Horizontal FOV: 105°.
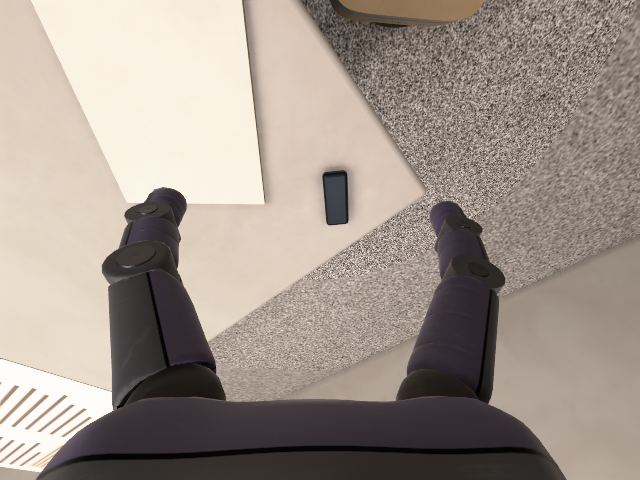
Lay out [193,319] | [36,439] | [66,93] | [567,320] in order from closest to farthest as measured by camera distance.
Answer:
1. [193,319]
2. [66,93]
3. [36,439]
4. [567,320]

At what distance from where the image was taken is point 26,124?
427 mm

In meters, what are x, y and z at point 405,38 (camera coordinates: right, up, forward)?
(0.341, 0.804, 0.987)

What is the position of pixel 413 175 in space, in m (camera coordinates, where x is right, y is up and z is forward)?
(0.191, 0.132, 0.507)

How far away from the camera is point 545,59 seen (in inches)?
41.06

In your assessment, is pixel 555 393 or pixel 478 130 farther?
pixel 555 393

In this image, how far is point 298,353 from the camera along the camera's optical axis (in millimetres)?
2319

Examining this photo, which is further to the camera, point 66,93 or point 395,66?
point 395,66

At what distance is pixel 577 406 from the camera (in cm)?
135.3

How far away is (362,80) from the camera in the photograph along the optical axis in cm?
106.5

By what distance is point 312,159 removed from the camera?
0.479 m

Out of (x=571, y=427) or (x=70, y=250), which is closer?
(x=70, y=250)

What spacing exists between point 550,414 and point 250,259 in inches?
75.51

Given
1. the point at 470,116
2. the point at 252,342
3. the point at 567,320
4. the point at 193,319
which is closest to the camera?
the point at 193,319

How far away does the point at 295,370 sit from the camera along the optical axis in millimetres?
2502

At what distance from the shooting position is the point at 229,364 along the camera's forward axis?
7.851 ft

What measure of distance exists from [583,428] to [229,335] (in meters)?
2.311

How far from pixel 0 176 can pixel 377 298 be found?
1862 millimetres

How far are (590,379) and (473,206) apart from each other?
1.152 m

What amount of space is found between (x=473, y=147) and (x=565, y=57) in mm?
448

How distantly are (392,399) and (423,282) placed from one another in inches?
40.34

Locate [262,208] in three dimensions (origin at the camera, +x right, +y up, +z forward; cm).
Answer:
(-12.5, 6.8, 53.7)

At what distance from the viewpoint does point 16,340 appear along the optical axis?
2.571 feet
